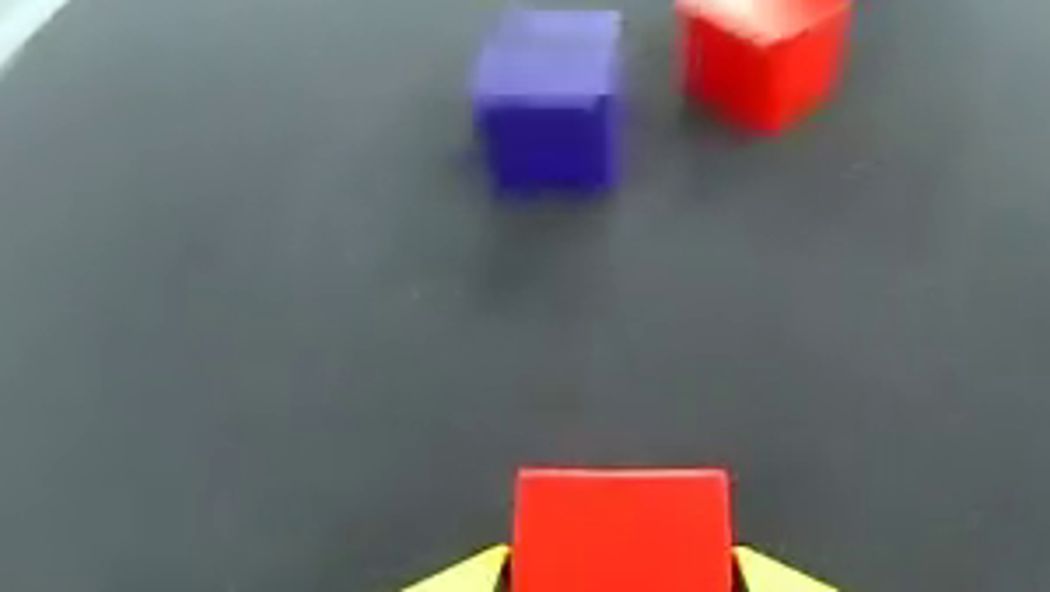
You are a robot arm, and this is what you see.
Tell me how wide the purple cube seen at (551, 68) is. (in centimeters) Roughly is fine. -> 3 centimeters
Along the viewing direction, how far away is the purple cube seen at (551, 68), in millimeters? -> 158 millimeters
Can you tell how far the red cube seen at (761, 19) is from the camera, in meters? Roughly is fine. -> 0.16 meters
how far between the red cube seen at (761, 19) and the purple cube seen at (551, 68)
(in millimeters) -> 51 millimeters
